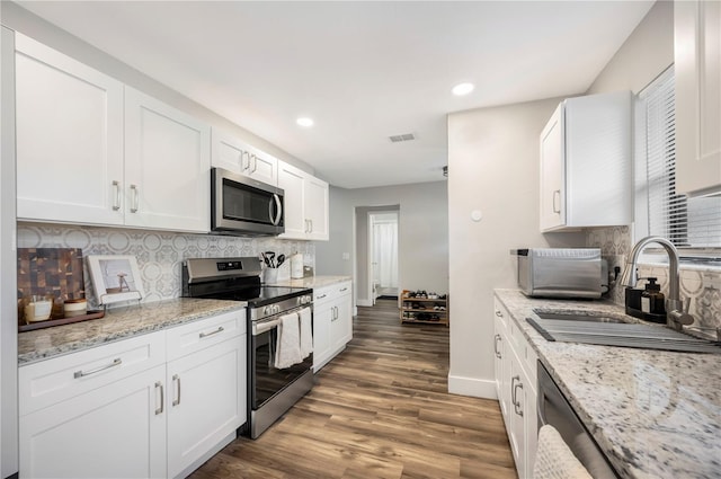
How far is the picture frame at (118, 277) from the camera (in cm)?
170.8
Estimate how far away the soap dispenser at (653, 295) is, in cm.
133.3
